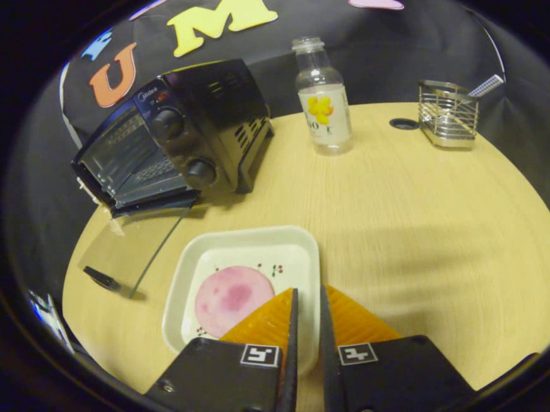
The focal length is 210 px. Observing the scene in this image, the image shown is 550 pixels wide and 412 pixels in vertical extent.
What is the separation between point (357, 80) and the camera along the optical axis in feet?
1.424

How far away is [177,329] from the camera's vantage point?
0.140 m

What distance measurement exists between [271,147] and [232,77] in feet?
0.523

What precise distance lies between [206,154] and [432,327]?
0.890ft

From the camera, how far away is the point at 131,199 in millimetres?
334

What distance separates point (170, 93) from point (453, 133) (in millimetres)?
350

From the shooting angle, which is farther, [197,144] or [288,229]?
[197,144]

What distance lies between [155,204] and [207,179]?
5.76 inches

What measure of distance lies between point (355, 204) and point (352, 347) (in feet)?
0.526

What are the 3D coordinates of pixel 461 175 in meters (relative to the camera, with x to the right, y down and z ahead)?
(0.223, -0.047, 0.166)

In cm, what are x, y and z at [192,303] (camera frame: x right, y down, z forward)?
(-8.4, 10.4, 16.5)

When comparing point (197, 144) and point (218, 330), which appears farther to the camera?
point (197, 144)

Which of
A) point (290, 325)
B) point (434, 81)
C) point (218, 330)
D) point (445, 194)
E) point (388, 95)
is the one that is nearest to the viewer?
point (290, 325)

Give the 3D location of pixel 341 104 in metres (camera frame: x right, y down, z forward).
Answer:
(0.078, -0.147, 0.217)

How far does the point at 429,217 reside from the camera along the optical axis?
150 millimetres

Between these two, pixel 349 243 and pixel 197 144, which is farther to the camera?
pixel 197 144

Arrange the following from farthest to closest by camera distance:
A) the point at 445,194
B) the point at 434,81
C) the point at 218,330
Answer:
the point at 434,81 > the point at 445,194 > the point at 218,330

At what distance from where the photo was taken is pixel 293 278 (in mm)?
155

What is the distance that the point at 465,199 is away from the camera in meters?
0.144

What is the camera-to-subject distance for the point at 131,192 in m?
0.362

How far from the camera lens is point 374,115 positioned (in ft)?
1.115

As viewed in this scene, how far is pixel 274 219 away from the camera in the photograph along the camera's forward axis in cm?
21.9

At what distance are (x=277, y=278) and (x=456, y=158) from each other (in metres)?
0.285
